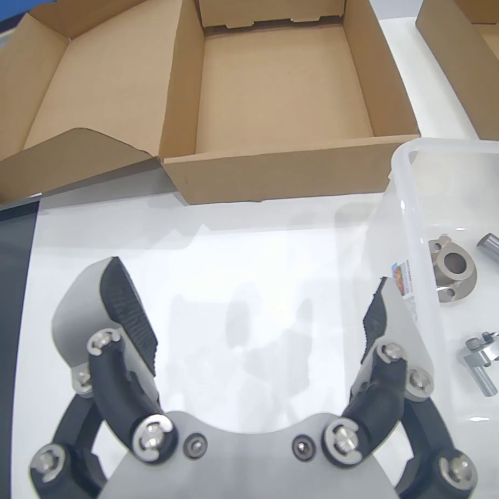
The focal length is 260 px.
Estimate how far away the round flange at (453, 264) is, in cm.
22.3
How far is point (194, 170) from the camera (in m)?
0.222
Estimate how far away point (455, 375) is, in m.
0.196
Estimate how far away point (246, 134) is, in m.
0.288
